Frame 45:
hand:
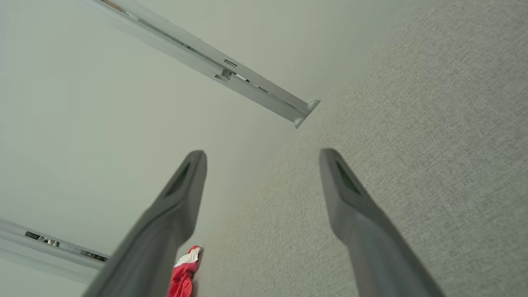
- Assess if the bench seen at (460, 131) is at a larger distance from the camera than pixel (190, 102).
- No
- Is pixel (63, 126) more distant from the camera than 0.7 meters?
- Yes
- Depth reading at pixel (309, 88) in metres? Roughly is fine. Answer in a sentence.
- Pixel (309, 88) appears at a camera distance of 0.78 meters.
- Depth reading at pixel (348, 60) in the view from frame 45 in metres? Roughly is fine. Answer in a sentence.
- Pixel (348, 60) in the view from frame 45 appears at a camera distance of 0.73 meters.
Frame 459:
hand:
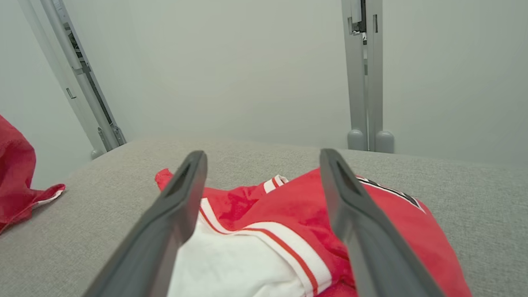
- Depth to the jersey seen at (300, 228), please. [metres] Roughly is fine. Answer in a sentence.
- The camera's distance to the jersey seen at (300, 228) comes out to 0.19 meters.
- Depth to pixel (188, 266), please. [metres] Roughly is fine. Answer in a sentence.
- Pixel (188, 266) has a depth from the camera of 0.22 meters.
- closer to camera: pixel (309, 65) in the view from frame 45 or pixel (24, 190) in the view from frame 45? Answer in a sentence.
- Comparing pixel (309, 65) in the view from frame 45 with pixel (24, 190) in the view from frame 45, the nearer to the camera is pixel (309, 65) in the view from frame 45.
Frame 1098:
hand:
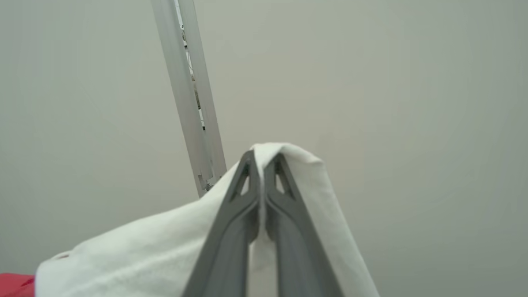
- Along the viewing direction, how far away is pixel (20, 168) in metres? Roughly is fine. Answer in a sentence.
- Seen from the camera, pixel (20, 168) lies at a depth of 0.72 meters.
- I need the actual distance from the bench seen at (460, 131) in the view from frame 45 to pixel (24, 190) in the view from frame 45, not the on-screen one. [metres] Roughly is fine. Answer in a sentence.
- The straight-line distance between the bench seen at (460, 131) in the view from frame 45 and pixel (24, 190) in the view from frame 45 is 1.36 meters.
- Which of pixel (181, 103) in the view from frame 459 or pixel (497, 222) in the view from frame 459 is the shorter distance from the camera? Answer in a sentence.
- Of pixel (181, 103) in the view from frame 459 and pixel (497, 222) in the view from frame 459, the one in front from the camera's view is pixel (497, 222) in the view from frame 459.
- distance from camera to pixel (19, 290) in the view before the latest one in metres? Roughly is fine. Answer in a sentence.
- The distance from the camera to pixel (19, 290) in the view before the latest one is 0.28 meters.
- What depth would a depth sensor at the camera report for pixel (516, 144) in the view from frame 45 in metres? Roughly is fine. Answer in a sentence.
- The estimated depth of pixel (516, 144) in the view from frame 45 from the camera is 0.17 meters.
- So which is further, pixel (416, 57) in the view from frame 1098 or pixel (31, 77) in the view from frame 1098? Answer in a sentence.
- From the camera's viewpoint, the farther of pixel (416, 57) in the view from frame 1098 and pixel (31, 77) in the view from frame 1098 is pixel (31, 77) in the view from frame 1098.
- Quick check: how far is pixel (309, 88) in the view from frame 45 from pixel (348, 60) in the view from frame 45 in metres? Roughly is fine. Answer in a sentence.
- Pixel (309, 88) in the view from frame 45 and pixel (348, 60) in the view from frame 45 sit about 0.12 meters from each other.
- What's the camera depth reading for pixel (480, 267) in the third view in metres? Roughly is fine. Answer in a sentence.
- The image puts pixel (480, 267) in the third view at a depth of 0.51 meters.
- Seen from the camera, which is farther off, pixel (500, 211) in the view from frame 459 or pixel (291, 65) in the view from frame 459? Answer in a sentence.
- Comparing how far pixel (500, 211) in the view from frame 459 and pixel (291, 65) in the view from frame 459 are from the camera, the farther is pixel (291, 65) in the view from frame 459.
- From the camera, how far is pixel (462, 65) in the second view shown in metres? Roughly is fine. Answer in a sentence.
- Relative to the camera, pixel (462, 65) in the second view shown sits at a depth of 0.54 meters.
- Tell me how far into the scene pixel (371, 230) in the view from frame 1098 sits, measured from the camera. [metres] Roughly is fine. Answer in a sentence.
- The depth of pixel (371, 230) in the view from frame 1098 is 0.53 meters.
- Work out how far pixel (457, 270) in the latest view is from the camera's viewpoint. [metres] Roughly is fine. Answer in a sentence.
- Pixel (457, 270) in the latest view sits 0.52 meters from the camera.
